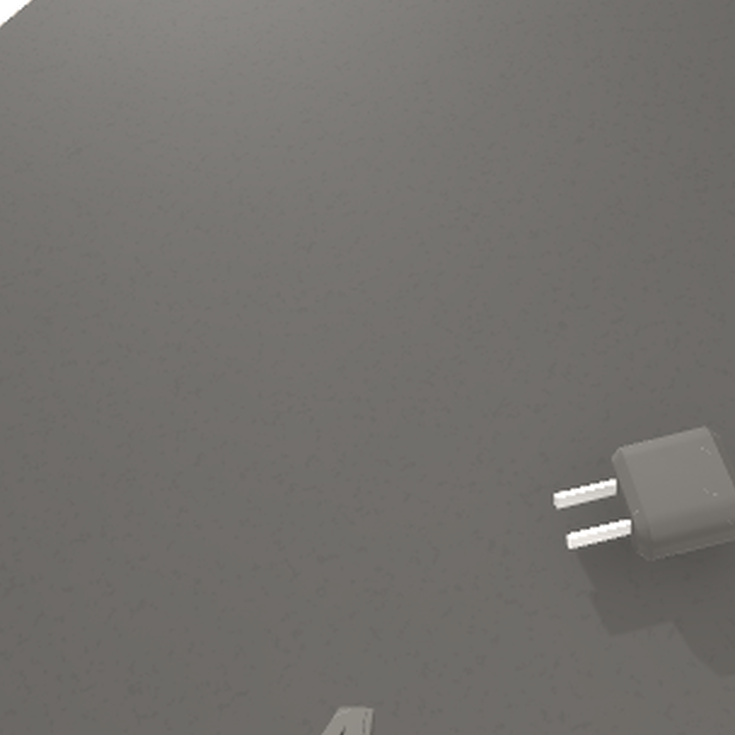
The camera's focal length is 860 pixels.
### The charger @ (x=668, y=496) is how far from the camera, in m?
0.217 metres

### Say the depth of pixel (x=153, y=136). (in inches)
15.4 inches

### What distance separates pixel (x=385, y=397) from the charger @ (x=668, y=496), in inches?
3.9 inches

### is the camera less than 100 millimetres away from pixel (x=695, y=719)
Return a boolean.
false

